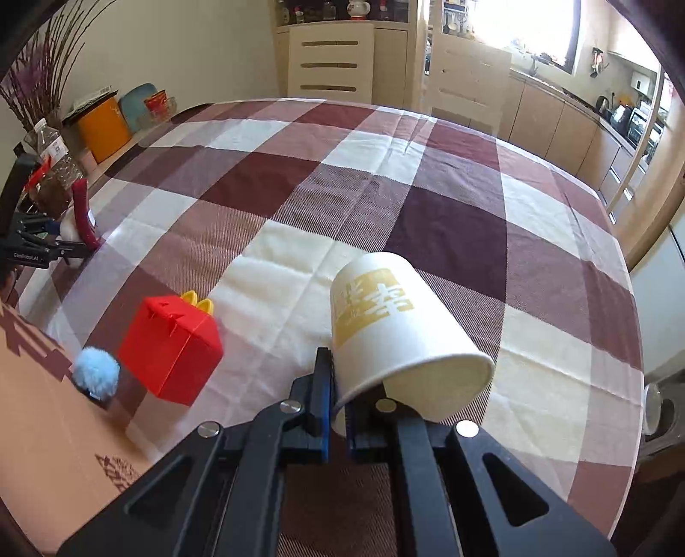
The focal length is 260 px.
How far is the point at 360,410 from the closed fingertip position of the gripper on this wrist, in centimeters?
4.9

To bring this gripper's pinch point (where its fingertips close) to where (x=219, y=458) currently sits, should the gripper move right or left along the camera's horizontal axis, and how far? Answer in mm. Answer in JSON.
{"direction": "left", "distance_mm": 35}

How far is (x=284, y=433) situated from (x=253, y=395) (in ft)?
0.272

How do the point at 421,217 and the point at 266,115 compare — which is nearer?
the point at 421,217

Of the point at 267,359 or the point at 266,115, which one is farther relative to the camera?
the point at 266,115

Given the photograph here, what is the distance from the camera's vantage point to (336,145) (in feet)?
0.999

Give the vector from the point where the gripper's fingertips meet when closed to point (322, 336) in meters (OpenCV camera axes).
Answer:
(-0.011, -0.004, 0.038)

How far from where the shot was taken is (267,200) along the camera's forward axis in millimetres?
242

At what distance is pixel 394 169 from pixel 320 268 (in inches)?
6.35

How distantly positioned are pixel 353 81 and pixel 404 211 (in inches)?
38.17

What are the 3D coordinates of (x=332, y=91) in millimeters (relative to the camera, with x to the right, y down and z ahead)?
(-17, -824, 905)

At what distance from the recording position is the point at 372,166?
275 mm

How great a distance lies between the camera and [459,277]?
7.67 inches

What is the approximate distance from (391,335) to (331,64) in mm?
1159

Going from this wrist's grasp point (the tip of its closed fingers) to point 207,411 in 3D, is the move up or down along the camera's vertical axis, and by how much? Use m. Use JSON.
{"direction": "down", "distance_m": 0.041}

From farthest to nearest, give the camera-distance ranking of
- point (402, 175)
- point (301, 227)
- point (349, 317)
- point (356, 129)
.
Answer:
1. point (356, 129)
2. point (402, 175)
3. point (301, 227)
4. point (349, 317)

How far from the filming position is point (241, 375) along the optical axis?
150mm

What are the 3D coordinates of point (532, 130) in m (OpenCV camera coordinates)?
(1.573, -1.241, 1.408)

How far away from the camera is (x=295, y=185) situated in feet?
0.834

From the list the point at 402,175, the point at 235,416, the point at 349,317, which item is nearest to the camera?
the point at 349,317

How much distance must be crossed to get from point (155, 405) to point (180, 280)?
0.332 feet

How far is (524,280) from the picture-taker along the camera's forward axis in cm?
19.4

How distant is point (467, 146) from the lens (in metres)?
0.323

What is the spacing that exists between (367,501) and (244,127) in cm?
47.4

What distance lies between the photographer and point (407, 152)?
0.296 m

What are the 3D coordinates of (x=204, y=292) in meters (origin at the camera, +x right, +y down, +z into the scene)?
(-0.100, 0.006, 0.182)

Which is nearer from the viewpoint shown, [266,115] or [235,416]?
[235,416]
